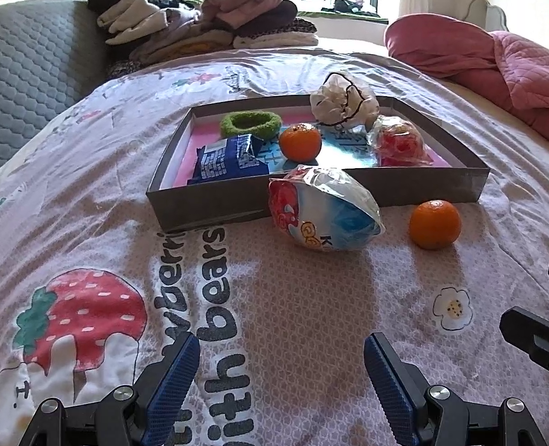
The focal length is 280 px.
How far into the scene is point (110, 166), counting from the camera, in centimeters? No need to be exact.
30 cm
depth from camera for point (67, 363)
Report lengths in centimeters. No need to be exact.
12 cm
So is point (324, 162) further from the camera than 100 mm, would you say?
yes
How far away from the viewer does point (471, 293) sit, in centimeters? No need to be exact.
15 cm
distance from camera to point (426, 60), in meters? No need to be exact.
0.70 m
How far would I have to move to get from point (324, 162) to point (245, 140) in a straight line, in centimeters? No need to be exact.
8 cm
